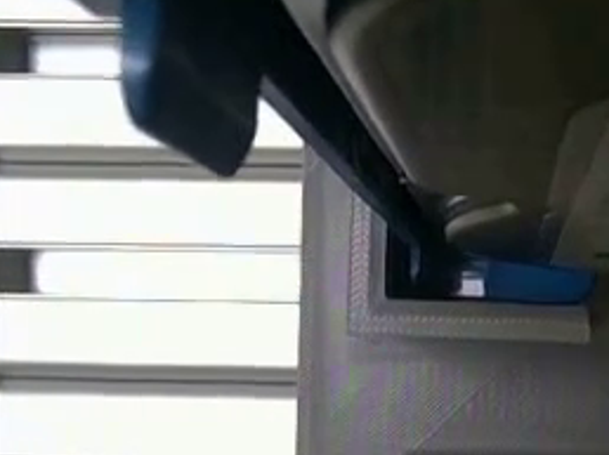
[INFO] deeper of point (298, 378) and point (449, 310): Point (298, 378).
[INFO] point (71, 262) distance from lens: 185 millimeters.
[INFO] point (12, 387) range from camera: 185 millimeters.
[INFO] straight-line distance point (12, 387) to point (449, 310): 96 millimeters.
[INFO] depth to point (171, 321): 179 millimeters.
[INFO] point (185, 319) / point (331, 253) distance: 32 millimeters.
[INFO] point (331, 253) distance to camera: 166 millimeters.
